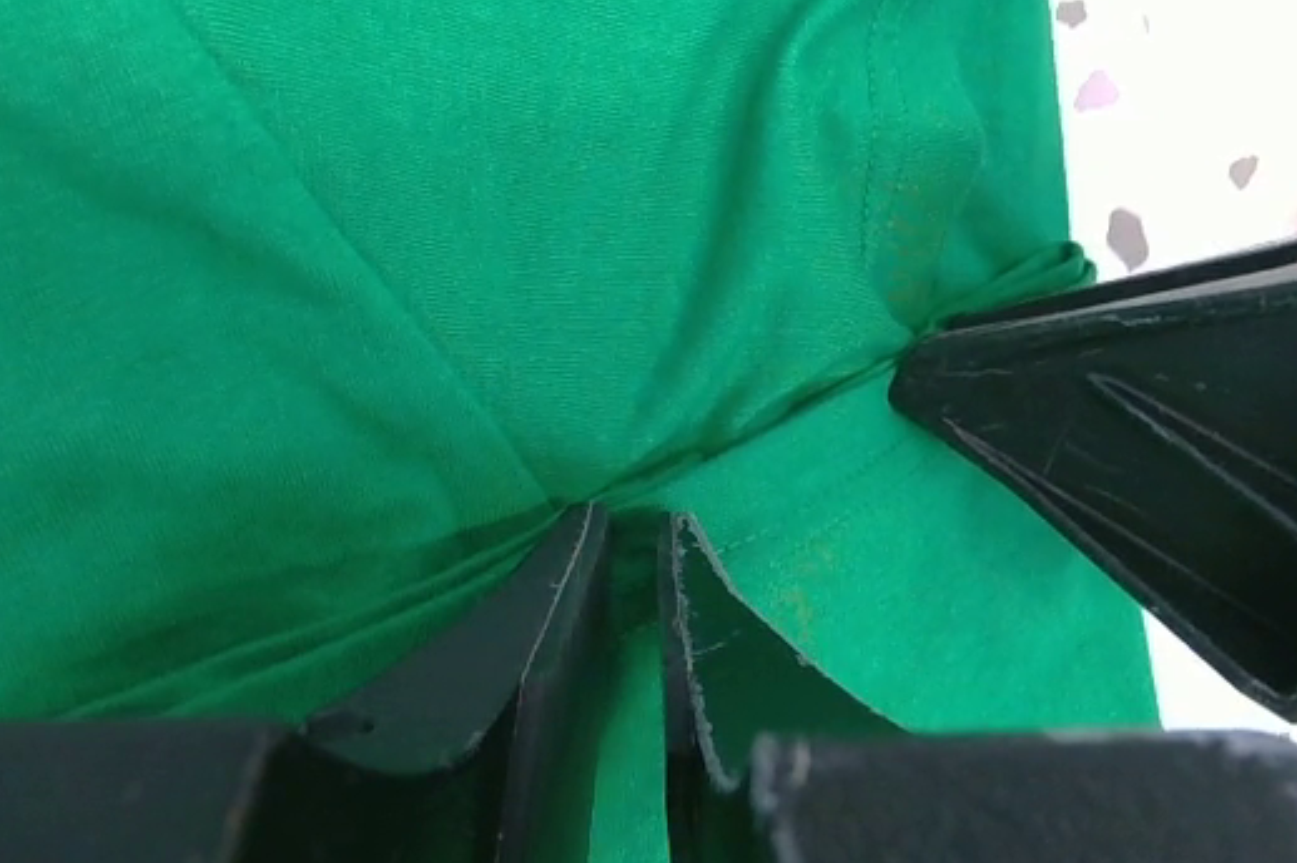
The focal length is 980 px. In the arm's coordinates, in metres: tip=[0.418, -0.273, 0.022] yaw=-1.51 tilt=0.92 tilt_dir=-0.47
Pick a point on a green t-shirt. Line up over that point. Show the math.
Green t-shirt: pixel (397, 159)
Where the gripper would land: (619, 527)
Offset right in the image ≈ -0.034 m
Offset up in the image ≈ 0.053 m
Image right, in the arm's axes = (cos(yaw), sin(yaw)) = (cos(-1.51), sin(-1.51)) = (0.061, -0.998)
Image up, in the arm's axes = (-sin(yaw), cos(yaw)) = (0.998, 0.061)
Move = offset right × image right + offset up × image up = -0.034 × (0.061, -0.998) + 0.053 × (0.998, 0.061) = (0.051, 0.037) m
New position = tip + move = (0.418, -0.273) + (0.051, 0.037) = (0.469, -0.236) m
Length of the move = √(0.051² + 0.037²) = 0.063 m
Lined up before moving (within 0.02 m)? 0.063 ≥ 0.02, so no
